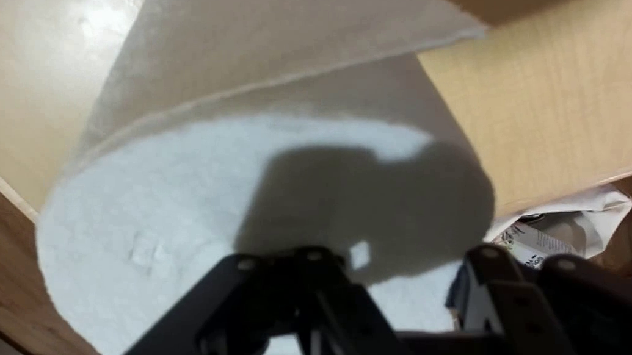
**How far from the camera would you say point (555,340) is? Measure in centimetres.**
~8.7 centimetres

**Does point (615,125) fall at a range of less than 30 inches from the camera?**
Yes

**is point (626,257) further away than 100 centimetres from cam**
Yes

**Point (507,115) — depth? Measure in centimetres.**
~42.7 centimetres

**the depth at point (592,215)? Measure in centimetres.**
~64.5 centimetres

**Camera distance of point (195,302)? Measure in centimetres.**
~10.2 centimetres

